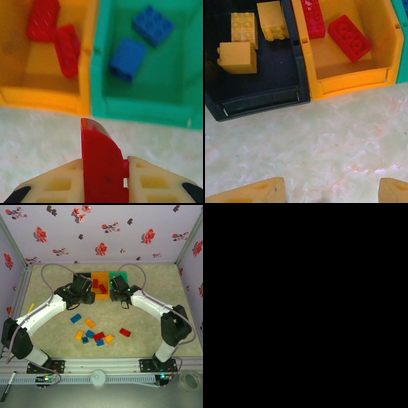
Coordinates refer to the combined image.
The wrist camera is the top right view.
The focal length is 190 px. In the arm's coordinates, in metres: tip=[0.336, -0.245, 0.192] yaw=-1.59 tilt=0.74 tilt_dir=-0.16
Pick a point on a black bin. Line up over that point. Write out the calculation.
Black bin: at (261, 98)
Going straight down, the gripper lands at: (316, 164)
Error right in the image: about -0.072 m
Error up in the image: about 0.079 m
Image right, in the arm's axes = (cos(yaw), sin(yaw)) = (cos(-1.59), sin(-1.59)) = (-0.019, -1.000)
Image up, in the arm's axes = (-sin(yaw), cos(yaw)) = (1.000, -0.019)
Move = error right * image right + error up * image up = -0.072 * (-0.019, -1.000) + 0.079 * (1.000, -0.019) = (0.080, 0.070) m
Target = tip + move = (0.336, -0.245) + (0.080, 0.070) = (0.416, -0.175) m
Distance to move = sqrt(0.080^2 + 0.070^2) = 0.106 m
Lined up already (within 0.02 m)? 0.106 >= 0.02, so no
